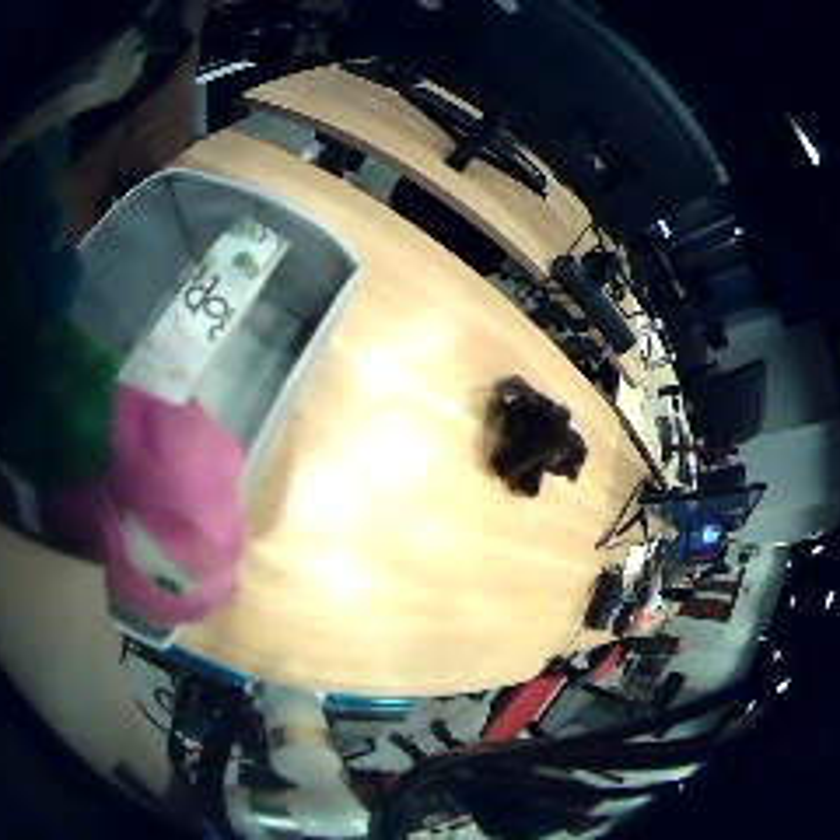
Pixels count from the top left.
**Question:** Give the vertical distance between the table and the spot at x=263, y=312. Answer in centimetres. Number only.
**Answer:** 2.4

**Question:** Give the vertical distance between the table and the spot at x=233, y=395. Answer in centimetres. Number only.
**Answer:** 2.6

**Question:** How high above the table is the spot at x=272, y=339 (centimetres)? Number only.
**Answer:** 2.4

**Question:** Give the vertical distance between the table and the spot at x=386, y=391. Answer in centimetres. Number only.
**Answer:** 0.0

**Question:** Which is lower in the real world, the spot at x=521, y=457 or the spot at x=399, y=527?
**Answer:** spot at x=399, y=527

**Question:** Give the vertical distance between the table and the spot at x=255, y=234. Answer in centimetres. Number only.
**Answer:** 13.0

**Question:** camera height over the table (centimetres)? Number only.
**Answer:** 33.6

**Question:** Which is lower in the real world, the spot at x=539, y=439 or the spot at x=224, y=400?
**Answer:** spot at x=224, y=400

